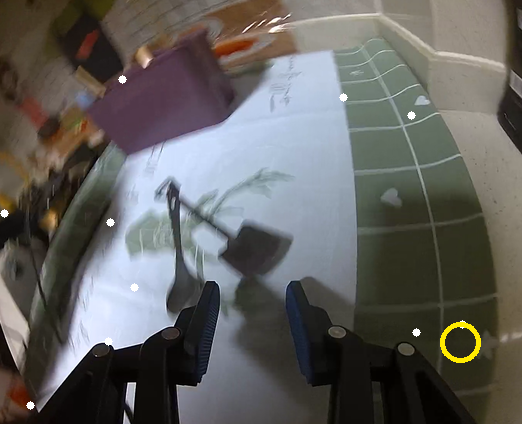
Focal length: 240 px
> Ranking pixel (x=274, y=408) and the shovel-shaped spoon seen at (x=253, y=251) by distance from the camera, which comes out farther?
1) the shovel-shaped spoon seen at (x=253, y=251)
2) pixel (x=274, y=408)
1
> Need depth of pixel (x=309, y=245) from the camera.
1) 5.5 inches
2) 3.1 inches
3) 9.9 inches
1
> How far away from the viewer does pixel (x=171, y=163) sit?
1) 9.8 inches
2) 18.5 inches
1
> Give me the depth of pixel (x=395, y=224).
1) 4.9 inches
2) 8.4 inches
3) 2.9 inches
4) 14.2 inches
1
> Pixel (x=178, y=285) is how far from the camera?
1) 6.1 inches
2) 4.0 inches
1
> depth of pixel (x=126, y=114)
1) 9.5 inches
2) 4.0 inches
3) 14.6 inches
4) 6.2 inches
1
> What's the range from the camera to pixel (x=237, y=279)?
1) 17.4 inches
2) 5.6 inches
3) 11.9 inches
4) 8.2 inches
2
